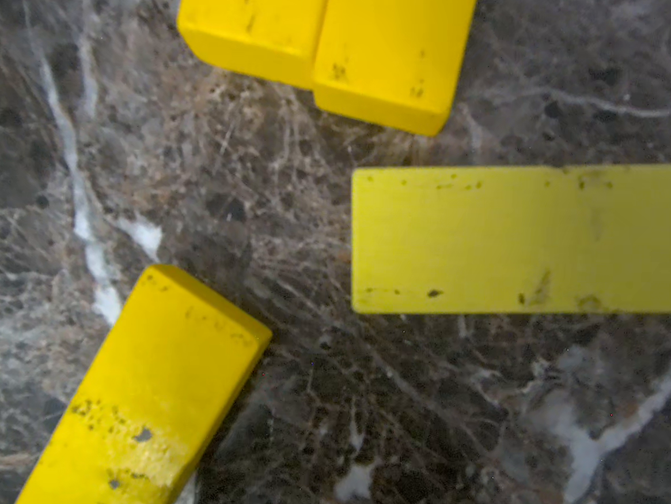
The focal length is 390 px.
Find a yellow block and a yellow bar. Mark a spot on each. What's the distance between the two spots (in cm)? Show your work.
Yellow block: pixel (581, 239), depth ≈ 8.1 cm
Yellow bar: pixel (401, 6), depth ≈ 7.9 cm
Gap in the image plane ≈ 5.8 cm
Depth gap = 8.1 − 7.9 = 0.2 cm
Distance = √(gap in the image plane² + depth gap²) = √(5.8² + 0.2²) = 5.8 cm
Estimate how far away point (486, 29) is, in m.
0.092
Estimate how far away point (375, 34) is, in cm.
7.9
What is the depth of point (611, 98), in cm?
9.3
